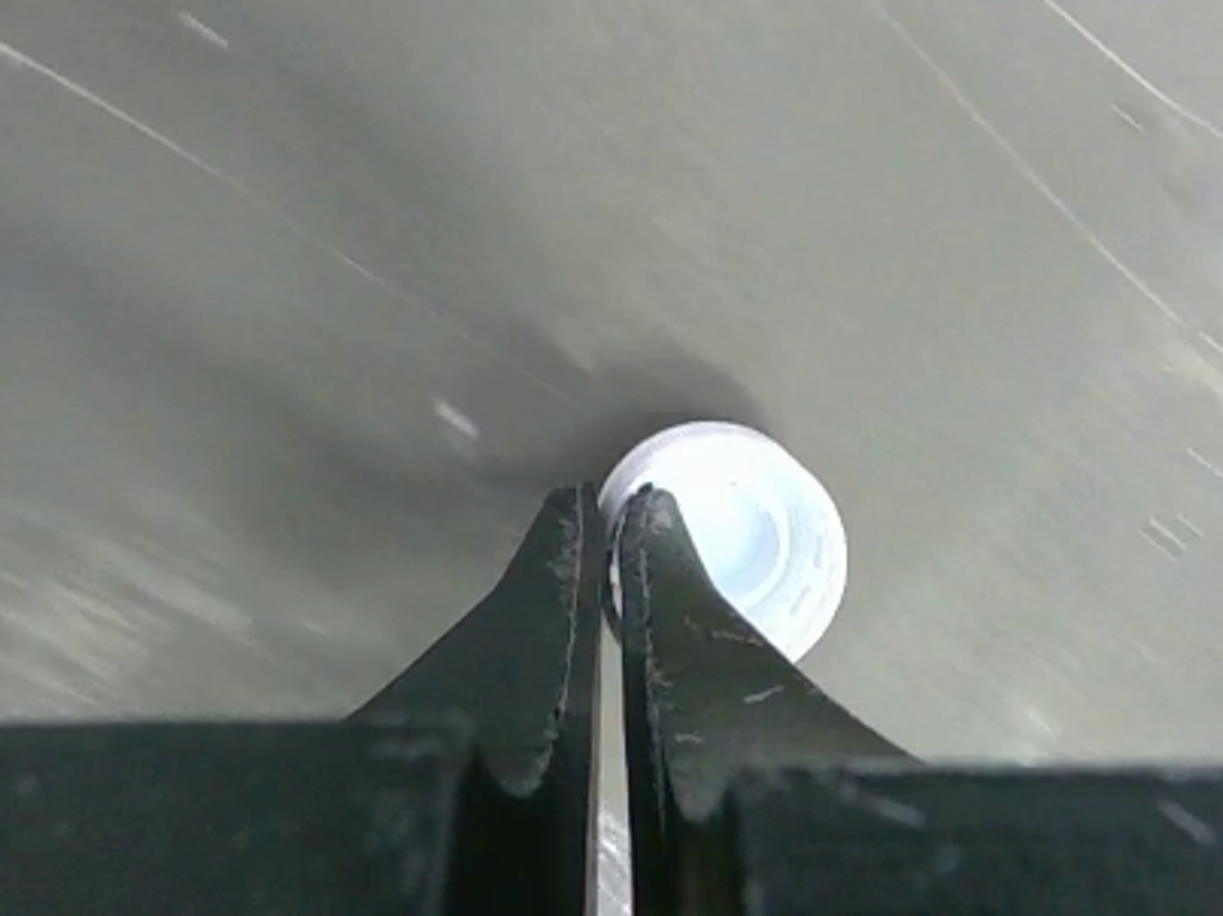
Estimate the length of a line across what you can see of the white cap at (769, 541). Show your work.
Real span ~ 3.3 cm
Endpoints: (640, 444), (842, 595)
Apparent span = sqrt((842 - 640)**2 + (595 - 444)**2) = 252 px
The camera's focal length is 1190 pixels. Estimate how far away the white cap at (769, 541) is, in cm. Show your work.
Depth = focal length * real span / apparent span = 1190 * 3.3 / 252 = 15.6 cm
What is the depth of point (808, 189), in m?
0.150
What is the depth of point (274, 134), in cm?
13.2
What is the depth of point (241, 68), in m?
0.129
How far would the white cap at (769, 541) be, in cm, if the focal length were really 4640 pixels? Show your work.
Depth = focal length * real span / apparent span = 4640 * 3.3 / 252 = 60.8 cm
